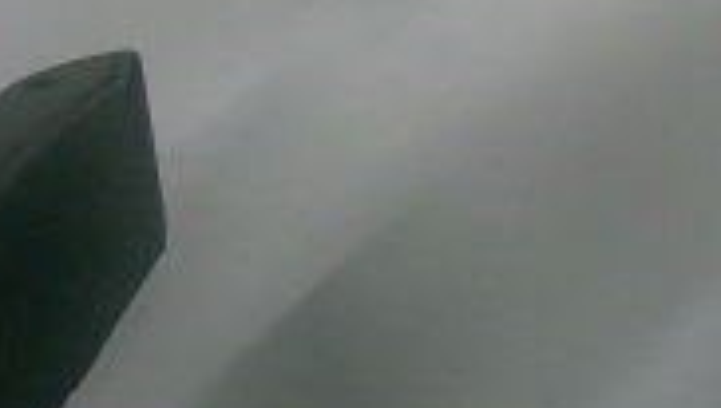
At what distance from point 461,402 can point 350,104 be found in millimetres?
48

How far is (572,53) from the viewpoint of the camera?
0.128 m

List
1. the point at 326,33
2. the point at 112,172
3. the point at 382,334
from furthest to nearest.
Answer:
the point at 326,33
the point at 382,334
the point at 112,172

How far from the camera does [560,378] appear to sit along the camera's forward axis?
0.109 metres

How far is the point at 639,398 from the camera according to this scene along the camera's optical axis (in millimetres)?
106

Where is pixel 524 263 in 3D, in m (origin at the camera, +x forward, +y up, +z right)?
(0.117, -0.008, 0.023)

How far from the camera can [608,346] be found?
0.110m

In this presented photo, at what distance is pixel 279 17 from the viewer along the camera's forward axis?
143mm

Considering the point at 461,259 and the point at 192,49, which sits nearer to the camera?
the point at 461,259

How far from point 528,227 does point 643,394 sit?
0.027 m

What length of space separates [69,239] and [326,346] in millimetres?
45

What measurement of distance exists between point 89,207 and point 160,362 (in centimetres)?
4.2

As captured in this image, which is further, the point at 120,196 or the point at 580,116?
the point at 580,116

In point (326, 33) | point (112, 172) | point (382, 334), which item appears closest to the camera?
point (112, 172)

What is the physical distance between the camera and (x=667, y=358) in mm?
107

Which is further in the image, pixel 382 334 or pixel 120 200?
pixel 382 334

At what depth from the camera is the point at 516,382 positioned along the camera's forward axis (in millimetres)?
111

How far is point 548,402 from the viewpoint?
0.356ft

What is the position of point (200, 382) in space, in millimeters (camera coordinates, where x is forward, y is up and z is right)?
(121, -23, -20)

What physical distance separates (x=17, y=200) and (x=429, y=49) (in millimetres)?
74

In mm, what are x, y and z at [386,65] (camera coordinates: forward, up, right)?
(135, 22, 4)

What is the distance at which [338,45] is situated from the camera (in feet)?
0.453

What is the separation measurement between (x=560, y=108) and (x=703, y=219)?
2.6cm
